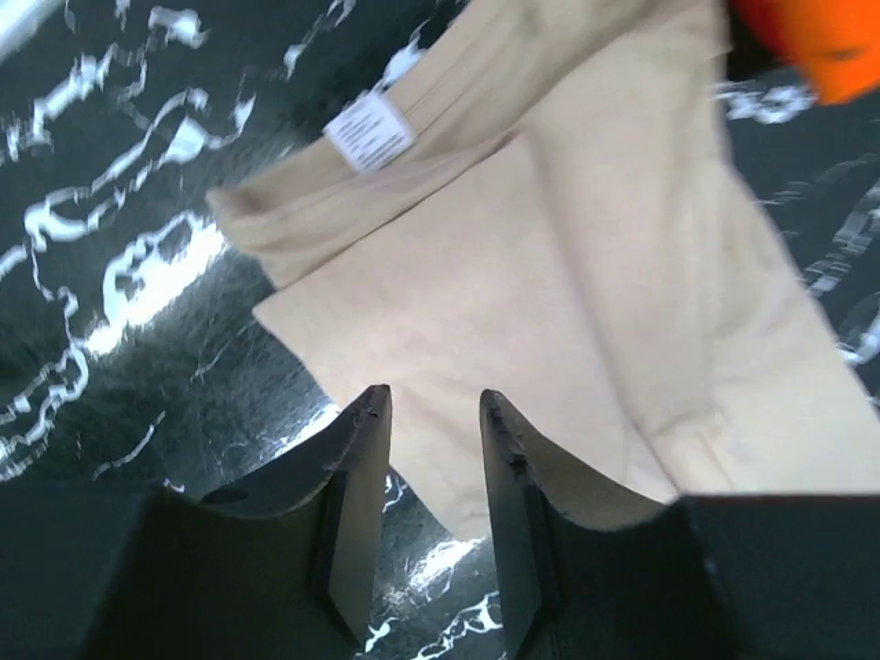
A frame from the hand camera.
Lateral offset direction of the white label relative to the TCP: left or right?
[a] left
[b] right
a
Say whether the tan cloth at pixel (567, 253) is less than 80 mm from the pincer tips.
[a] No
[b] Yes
a
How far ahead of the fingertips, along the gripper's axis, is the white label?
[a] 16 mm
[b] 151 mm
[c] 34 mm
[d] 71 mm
b
